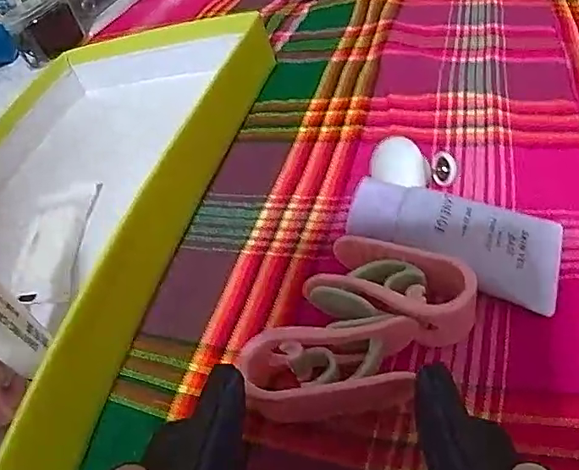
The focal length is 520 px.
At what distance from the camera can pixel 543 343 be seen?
0.438 ft

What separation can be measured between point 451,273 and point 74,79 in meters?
0.293

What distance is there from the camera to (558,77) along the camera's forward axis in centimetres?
21.6

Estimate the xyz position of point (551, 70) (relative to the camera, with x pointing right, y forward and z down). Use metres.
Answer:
(0.126, 0.221, -0.081)

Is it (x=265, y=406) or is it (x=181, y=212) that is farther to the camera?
(x=181, y=212)

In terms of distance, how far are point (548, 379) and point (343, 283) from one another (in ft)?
0.215

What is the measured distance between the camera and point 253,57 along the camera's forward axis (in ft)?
0.838

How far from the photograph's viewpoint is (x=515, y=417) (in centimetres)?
12.2

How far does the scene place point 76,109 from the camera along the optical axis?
0.320 m

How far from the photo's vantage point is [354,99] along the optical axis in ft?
0.786

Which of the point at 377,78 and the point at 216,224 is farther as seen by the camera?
the point at 377,78

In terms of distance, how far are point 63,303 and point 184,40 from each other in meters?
0.172

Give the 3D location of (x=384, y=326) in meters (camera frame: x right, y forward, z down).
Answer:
(0.025, 0.135, 0.024)

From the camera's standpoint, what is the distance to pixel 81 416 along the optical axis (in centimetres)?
14.6

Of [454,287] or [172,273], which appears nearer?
[454,287]

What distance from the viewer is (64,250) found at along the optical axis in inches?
8.04

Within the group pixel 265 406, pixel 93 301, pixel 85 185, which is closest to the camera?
pixel 265 406

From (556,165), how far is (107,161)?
21.4 centimetres

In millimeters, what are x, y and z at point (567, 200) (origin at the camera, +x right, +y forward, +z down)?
(99, 167, -13)

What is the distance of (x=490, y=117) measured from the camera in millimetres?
205

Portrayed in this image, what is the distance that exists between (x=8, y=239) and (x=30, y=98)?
105mm

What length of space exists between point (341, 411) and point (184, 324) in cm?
6.9

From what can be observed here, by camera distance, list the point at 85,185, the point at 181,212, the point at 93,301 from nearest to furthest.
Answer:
the point at 93,301 < the point at 181,212 < the point at 85,185
